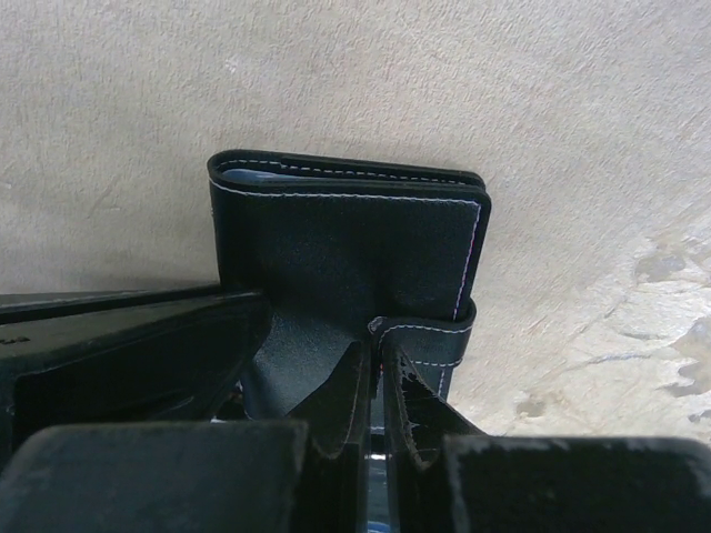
Depth-wise, the surface at 526,228 or the surface at 653,124: which comes first? Reply in plain English.
The surface at 653,124.
Is the surface at 532,360 or is the surface at 321,214 the farther one from the camera? Reply in plain English.
Probably the surface at 532,360.
Give the depth of the surface at 678,234 relative to the camera. Report lengths in inches. Reply in plain English.
I'd say 5.7 inches.
what's the real distance the surface at 526,228 to the surface at 653,124
Report lengths in inches. Reply in plain English.
Close to 1.7 inches.
